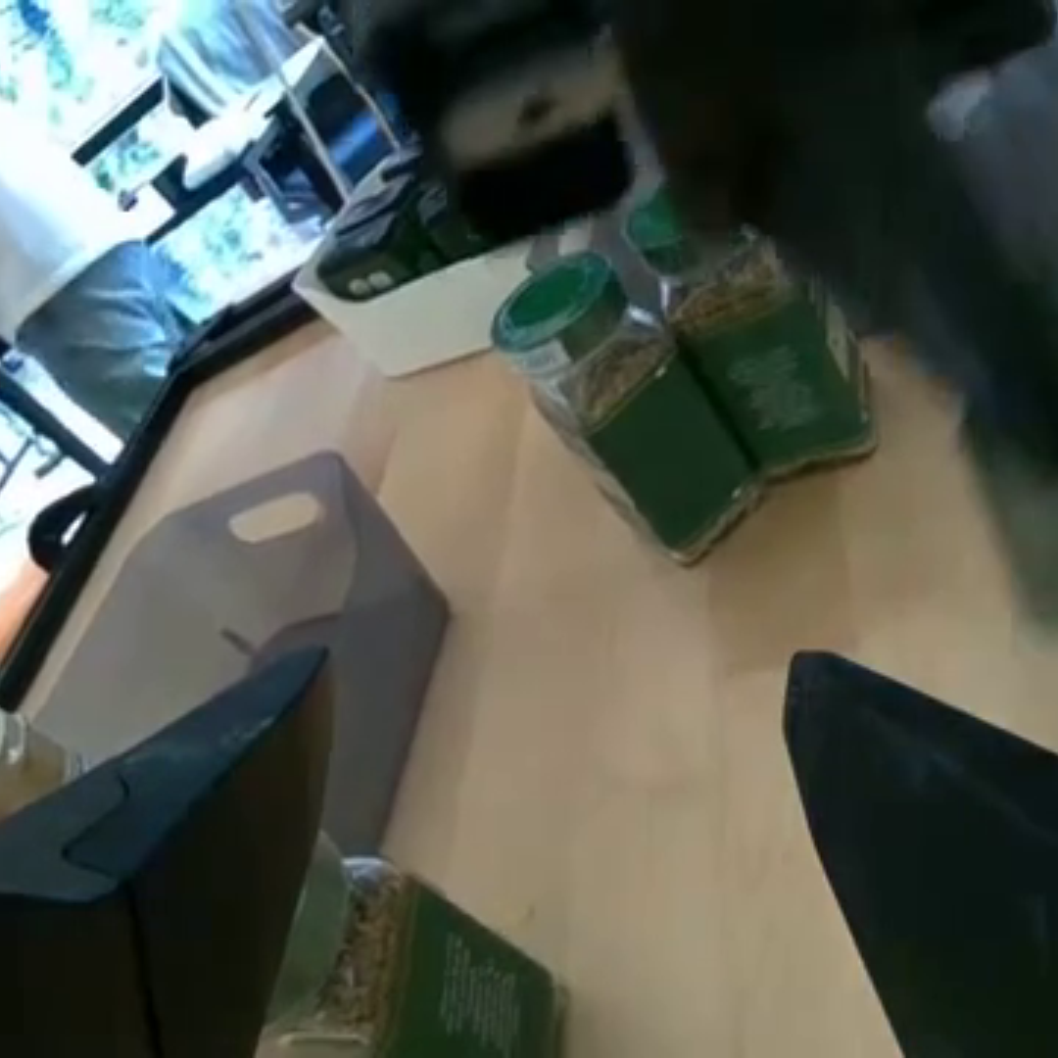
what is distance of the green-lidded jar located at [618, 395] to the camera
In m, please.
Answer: 0.295 meters
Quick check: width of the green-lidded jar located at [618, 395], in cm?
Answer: 4.4 centimeters
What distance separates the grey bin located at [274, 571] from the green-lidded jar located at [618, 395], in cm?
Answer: 20.5 centimeters
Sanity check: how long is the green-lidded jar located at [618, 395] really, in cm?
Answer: 11.1 centimeters
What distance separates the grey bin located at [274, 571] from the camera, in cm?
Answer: 43.8 centimeters
